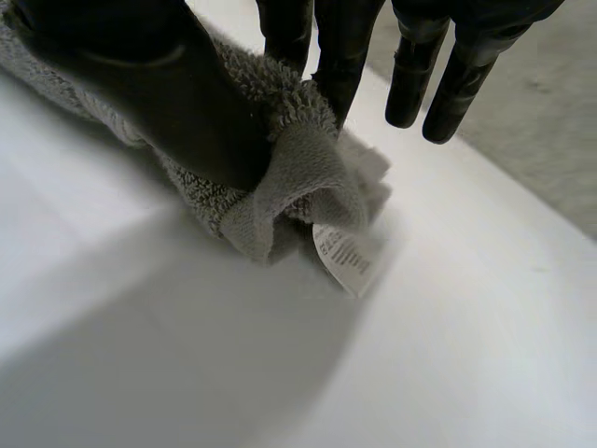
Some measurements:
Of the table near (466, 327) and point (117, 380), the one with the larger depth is the table near (466, 327).
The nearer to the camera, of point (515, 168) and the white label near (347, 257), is the white label near (347, 257).
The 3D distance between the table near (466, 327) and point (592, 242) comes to 31.2 centimeters.
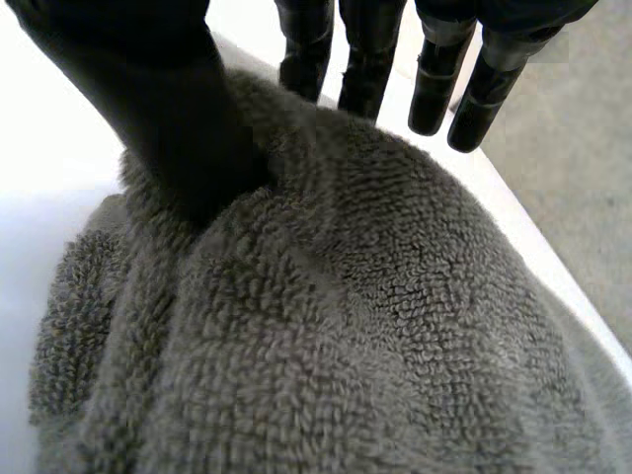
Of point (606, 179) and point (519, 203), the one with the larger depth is point (519, 203).
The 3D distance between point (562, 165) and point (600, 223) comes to 11.7 centimeters.
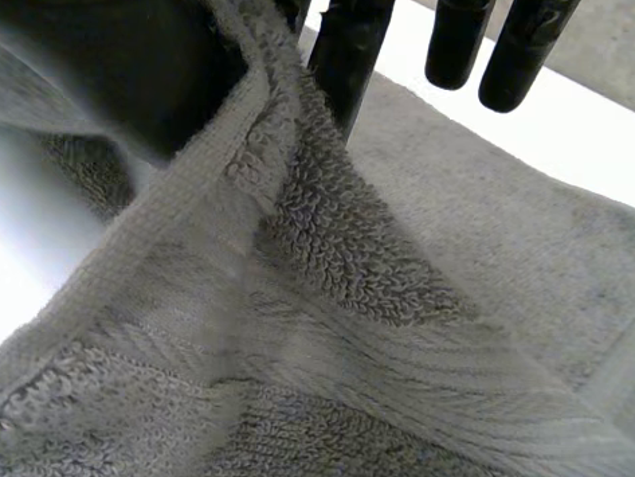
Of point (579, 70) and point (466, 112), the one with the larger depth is point (579, 70).
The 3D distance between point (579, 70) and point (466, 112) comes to 18.8 centimeters.
